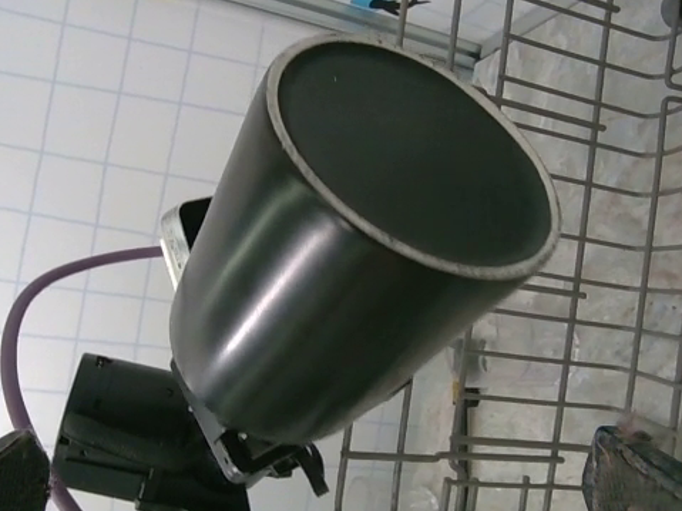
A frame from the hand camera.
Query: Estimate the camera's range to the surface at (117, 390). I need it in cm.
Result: 28.1 cm
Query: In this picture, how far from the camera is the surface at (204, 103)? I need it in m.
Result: 0.702 m
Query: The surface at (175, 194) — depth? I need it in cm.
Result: 69.3 cm
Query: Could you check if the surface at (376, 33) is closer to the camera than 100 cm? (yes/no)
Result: yes
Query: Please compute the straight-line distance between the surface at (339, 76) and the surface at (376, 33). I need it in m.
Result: 0.663 m
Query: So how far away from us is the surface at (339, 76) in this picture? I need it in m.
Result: 0.136 m
